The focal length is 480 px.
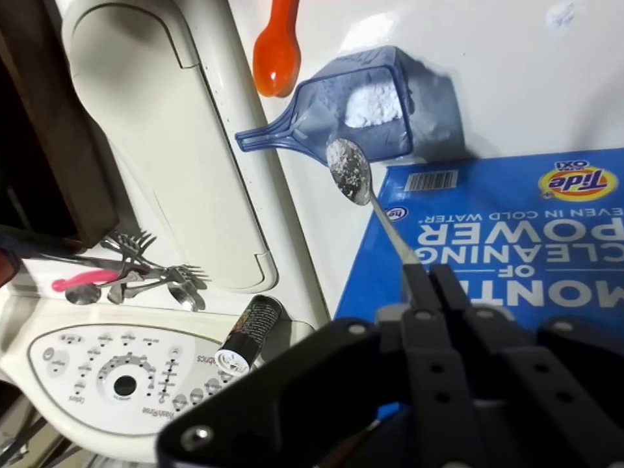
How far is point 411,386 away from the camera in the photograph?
0.091 meters

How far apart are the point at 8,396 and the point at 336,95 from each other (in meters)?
1.104

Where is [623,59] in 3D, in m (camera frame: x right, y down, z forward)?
(0.206, -0.115, 0.303)

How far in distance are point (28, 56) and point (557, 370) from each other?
18.39 inches

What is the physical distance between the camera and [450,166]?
15.09 inches

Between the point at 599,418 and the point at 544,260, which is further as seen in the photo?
the point at 544,260

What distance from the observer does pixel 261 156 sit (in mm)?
448

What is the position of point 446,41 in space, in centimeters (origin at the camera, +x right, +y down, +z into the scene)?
(9.6, -13.7, 33.5)

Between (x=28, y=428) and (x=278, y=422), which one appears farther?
(x=28, y=428)

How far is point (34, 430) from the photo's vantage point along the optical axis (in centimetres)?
98.0

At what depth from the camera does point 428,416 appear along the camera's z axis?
81mm

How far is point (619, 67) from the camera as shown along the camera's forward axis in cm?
30.7

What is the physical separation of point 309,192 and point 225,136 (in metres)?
0.091

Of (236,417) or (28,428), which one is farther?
(28,428)

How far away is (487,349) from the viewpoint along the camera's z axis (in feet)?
0.354

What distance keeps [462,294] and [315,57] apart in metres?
0.286

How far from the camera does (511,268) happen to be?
0.268 metres
